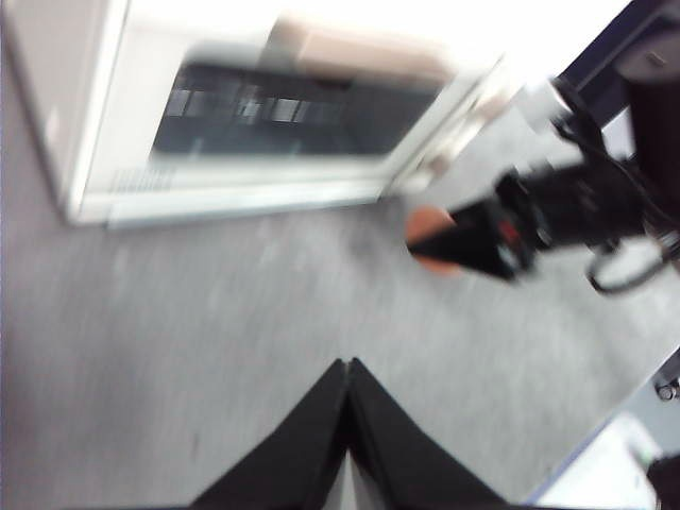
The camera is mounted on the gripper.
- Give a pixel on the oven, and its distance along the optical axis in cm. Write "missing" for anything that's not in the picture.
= [244, 185], 39 cm
